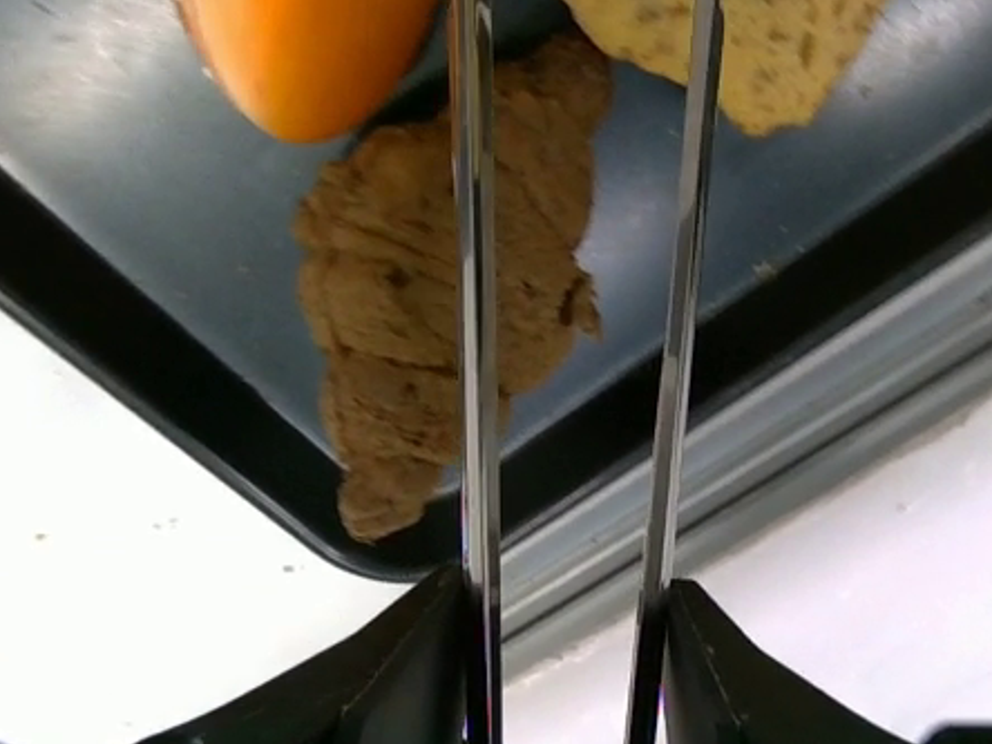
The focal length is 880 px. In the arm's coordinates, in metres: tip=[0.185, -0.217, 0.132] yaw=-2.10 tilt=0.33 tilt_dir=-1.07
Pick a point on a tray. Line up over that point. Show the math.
Tray: pixel (79, 170)
Where the gripper would land: (522, 388)
Error right in the image ≈ -0.101 m
Error up in the image ≈ 0.044 m
Image right, in the arm's axes = (cos(yaw), sin(yaw)) = (cos(-2.10), sin(-2.10)) = (-0.505, -0.863)
Image up, in the arm's axes = (-sin(yaw), cos(yaw)) = (0.863, -0.505)
Move = error right · image right + error up · image up = -0.101 · (-0.505, -0.863) + 0.044 · (0.863, -0.505) = (0.089, 0.065) m
Goal = tip + move = (0.185, -0.217) + (0.089, 0.065) = (0.274, -0.152) m
Length of the move = √(0.089² + 0.065²) = 0.110 m
Lined up before moving (within 0.02 m)? 0.110 ≥ 0.02, so no
